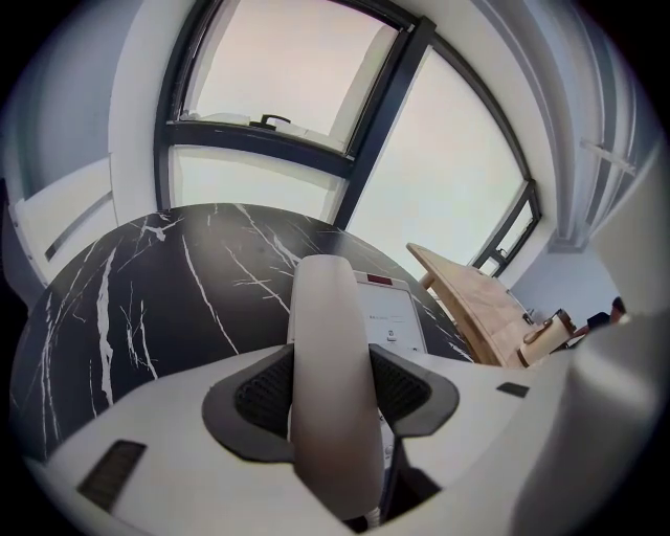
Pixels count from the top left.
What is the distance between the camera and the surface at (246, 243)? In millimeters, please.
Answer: Approximately 274 millimeters
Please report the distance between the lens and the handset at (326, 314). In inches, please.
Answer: Approximately 3.8 inches
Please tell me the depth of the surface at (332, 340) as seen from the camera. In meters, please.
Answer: Approximately 0.086 meters
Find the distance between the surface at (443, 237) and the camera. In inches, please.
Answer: Approximately 43.4 inches
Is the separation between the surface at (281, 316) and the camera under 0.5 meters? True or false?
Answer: True
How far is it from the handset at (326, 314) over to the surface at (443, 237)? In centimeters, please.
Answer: Approximately 136.4 centimeters
